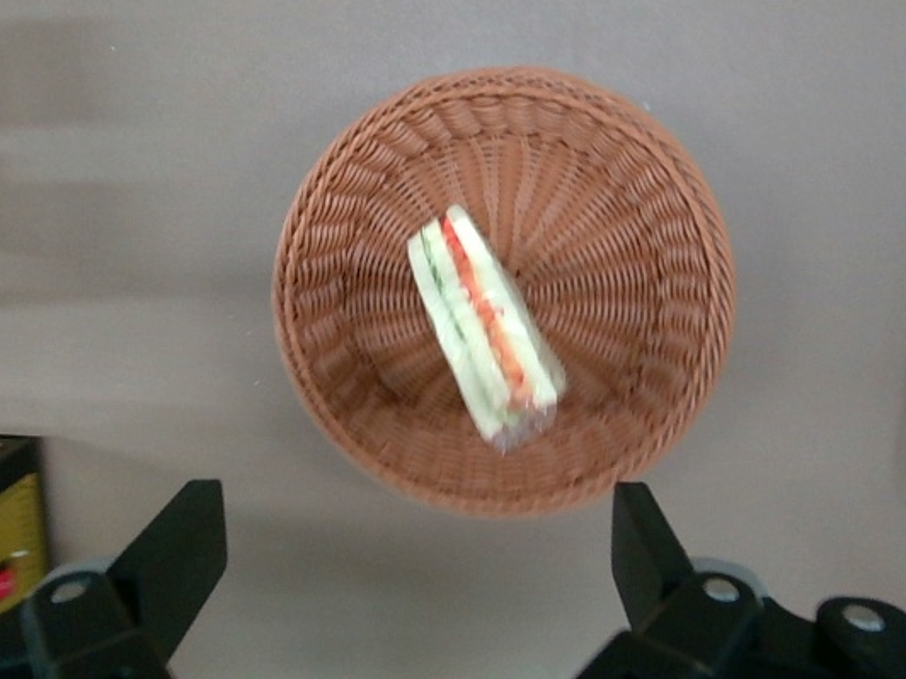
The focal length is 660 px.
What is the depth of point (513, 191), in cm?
44.7
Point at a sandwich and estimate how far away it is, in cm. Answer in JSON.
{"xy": [482, 325], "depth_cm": 38.4}
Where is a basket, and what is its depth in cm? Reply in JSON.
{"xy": [639, 188], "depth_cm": 43.4}
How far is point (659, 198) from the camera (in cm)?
42.6
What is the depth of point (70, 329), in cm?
48.9
